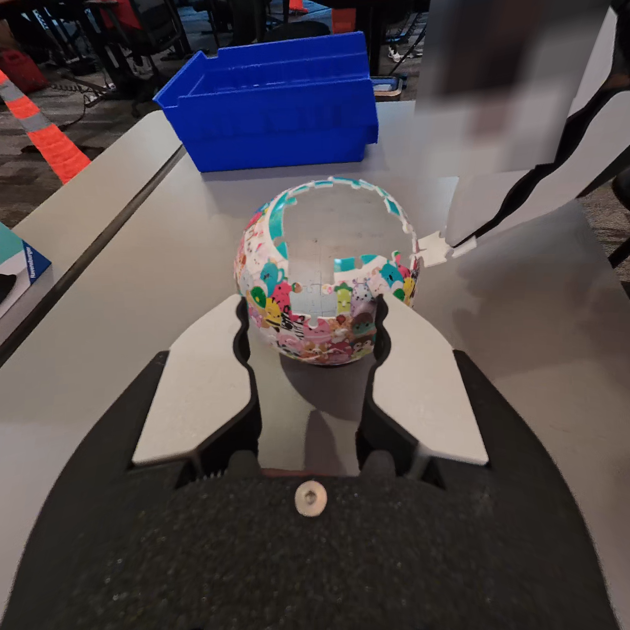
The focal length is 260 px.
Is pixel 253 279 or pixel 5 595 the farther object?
pixel 5 595

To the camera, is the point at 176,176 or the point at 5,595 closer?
the point at 5,595

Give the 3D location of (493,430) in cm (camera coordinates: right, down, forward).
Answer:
(4.4, 2.8, 6.5)

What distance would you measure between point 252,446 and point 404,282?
109 millimetres

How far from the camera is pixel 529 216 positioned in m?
0.130

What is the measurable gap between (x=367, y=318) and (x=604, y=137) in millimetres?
129

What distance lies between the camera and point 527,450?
0.060m

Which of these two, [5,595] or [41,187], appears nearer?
[5,595]

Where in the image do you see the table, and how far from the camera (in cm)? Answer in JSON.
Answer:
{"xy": [101, 341], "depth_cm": 26.6}

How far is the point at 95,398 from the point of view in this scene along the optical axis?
234 millimetres

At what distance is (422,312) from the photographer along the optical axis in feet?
0.823

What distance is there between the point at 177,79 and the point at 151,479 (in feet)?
1.746

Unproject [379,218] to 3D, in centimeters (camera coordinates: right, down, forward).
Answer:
(3.4, -5.1, 14.0)

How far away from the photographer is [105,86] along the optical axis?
293.0cm

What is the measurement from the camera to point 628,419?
187mm

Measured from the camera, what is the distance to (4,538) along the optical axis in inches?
7.20

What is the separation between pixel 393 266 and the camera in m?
0.136

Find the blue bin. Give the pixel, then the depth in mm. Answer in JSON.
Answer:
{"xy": [273, 112], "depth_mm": 347}

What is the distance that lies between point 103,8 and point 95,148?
2.839 feet

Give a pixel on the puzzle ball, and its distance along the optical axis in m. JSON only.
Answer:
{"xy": [323, 289], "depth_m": 0.127}
